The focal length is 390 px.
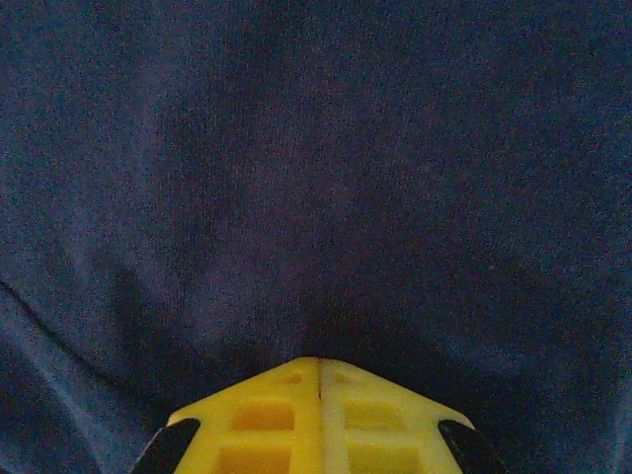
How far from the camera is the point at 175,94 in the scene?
0.248 ft

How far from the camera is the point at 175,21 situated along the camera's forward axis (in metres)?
0.07

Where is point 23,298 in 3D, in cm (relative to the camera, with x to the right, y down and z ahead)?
(-7.8, 1.6, 10.3)

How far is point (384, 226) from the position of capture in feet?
0.25

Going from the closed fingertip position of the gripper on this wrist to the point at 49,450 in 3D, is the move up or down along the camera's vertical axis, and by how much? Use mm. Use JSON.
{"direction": "down", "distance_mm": 33}

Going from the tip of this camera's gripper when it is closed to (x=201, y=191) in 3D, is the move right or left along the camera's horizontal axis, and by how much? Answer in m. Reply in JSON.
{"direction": "left", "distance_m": 0.025}

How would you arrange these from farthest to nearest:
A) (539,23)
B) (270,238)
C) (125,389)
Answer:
(125,389) > (270,238) > (539,23)

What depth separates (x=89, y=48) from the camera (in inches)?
3.03

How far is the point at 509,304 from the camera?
78 mm

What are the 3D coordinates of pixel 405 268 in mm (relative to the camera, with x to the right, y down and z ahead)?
(19, 6, 79)

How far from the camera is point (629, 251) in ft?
0.23

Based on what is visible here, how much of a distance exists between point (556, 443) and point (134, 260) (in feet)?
0.35

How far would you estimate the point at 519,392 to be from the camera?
85mm

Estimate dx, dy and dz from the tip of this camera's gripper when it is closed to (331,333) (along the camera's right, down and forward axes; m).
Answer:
(0.002, -0.012, -0.007)

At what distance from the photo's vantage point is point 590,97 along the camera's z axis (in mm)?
64

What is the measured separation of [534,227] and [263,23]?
0.203 feet

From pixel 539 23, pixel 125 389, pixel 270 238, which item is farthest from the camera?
pixel 125 389

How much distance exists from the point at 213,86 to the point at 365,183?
3.4cm

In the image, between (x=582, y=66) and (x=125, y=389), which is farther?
(x=125, y=389)

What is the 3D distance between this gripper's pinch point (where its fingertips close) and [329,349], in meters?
0.01

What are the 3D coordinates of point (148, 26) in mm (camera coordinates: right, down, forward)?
(-31, -40, 73)

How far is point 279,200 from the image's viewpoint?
0.258 feet

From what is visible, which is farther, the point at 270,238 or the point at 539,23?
the point at 270,238

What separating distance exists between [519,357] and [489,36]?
0.208 ft

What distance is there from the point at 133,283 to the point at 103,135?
3.5 cm

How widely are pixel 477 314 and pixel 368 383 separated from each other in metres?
0.03

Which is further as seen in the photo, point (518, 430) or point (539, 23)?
point (518, 430)
